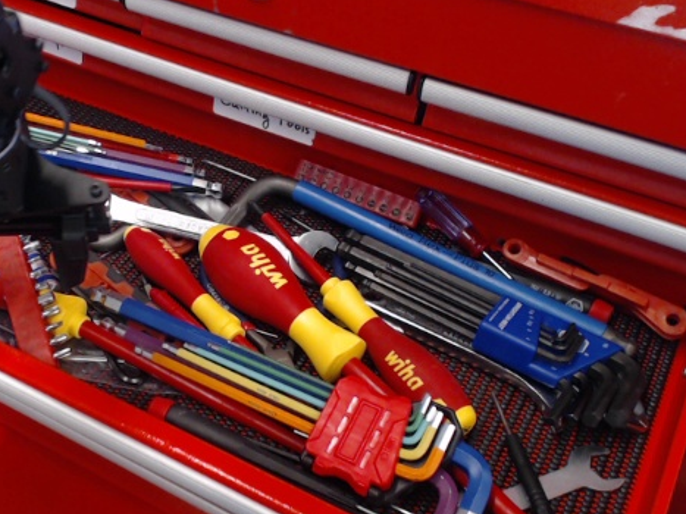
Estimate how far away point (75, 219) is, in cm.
40.0
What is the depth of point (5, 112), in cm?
33.5
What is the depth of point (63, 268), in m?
0.420
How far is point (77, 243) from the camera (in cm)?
40.1
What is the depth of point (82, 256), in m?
0.410
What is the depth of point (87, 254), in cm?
41.3
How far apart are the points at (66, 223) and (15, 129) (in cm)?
6.0
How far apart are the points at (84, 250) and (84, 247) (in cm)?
0.2
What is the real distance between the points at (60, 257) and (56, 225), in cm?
1.6
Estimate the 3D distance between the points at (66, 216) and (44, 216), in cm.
1.4
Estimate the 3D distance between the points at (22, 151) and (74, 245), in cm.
4.7
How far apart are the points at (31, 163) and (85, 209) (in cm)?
3.1
